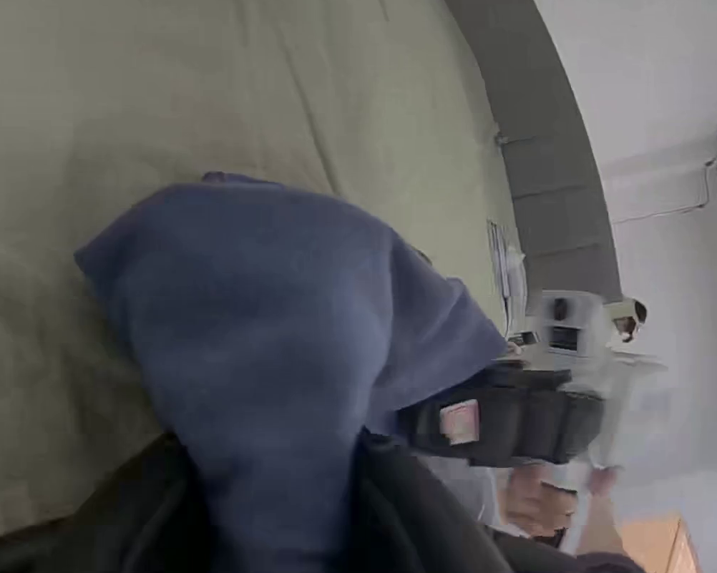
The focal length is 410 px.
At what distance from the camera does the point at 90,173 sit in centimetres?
8.2

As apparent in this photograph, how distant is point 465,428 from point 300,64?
0.195 m

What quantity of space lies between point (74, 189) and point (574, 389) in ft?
0.769

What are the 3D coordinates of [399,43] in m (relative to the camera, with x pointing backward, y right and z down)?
(-0.386, 0.054, -0.258)

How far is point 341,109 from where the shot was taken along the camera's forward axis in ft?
0.731

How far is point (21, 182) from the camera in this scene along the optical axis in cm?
6.4

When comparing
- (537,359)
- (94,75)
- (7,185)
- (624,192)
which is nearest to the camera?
(7,185)

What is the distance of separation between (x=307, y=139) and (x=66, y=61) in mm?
120

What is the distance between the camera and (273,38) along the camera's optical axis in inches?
6.44

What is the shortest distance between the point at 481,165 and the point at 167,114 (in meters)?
0.778

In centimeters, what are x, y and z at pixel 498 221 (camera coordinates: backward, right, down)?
(-88.5, 31.9, -14.0)

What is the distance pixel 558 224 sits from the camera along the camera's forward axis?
3.418 ft

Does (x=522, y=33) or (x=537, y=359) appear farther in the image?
(x=522, y=33)

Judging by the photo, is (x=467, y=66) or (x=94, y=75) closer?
(x=94, y=75)

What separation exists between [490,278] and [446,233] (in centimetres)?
32.1

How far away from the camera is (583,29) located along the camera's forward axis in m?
1.518

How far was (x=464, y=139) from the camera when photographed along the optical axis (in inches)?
26.35

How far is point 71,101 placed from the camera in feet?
0.248

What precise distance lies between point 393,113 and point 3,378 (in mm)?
324

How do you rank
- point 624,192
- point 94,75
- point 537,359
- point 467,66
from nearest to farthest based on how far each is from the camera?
1. point 94,75
2. point 537,359
3. point 467,66
4. point 624,192

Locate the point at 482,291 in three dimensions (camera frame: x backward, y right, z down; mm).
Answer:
(-620, 194, 10)

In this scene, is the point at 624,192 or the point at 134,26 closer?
the point at 134,26

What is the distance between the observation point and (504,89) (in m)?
1.074
